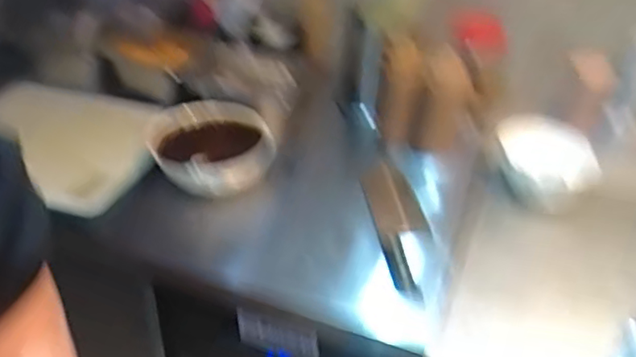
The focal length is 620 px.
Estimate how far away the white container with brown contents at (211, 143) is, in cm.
93.8
